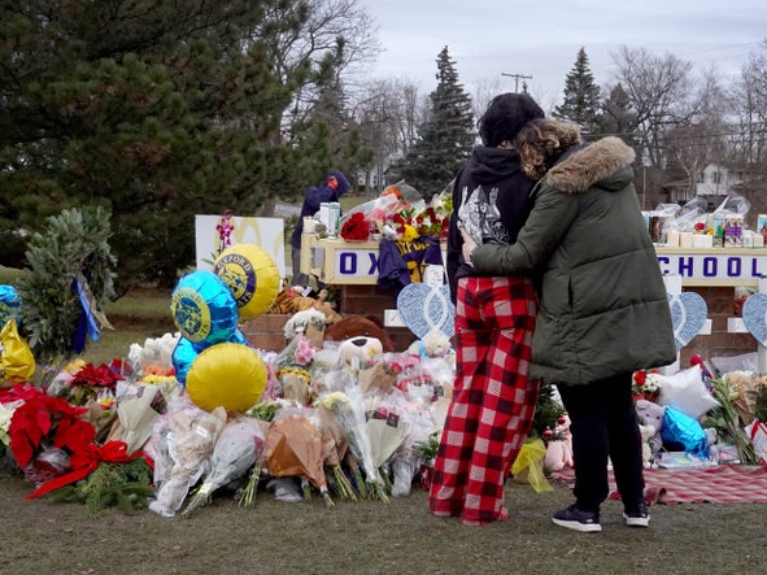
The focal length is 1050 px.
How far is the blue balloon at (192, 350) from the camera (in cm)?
503.9
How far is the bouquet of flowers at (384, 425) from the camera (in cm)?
469.9
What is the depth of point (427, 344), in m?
6.109
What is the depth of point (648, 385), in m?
5.809
